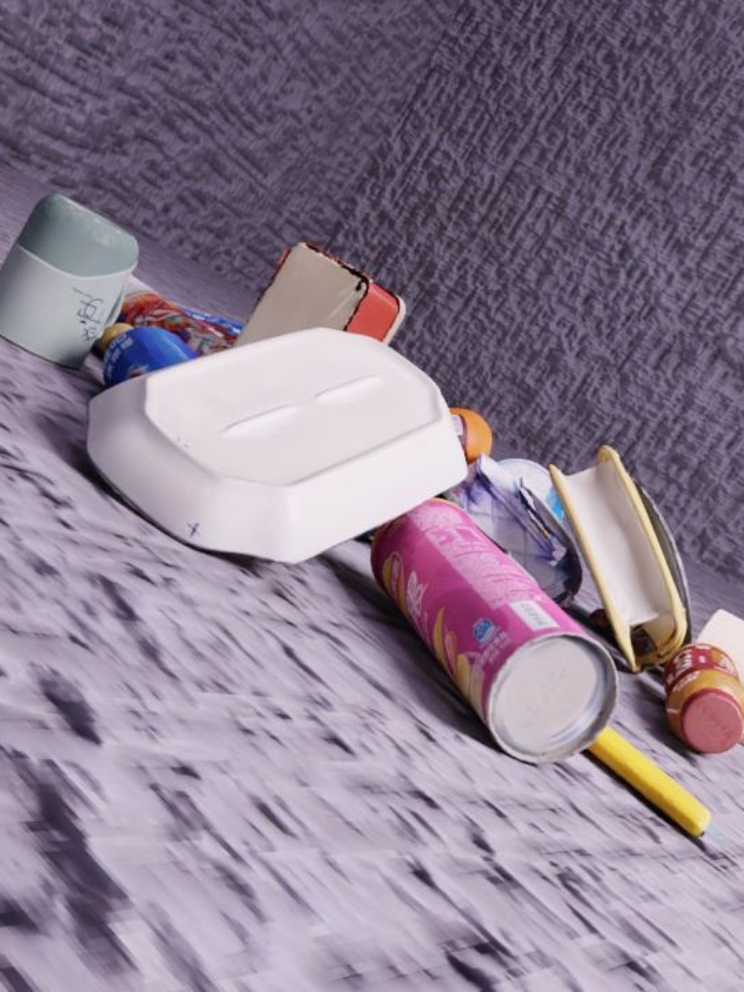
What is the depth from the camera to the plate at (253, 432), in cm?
74.8
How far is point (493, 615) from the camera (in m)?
0.660
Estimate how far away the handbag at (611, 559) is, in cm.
103.2
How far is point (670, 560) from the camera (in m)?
1.094
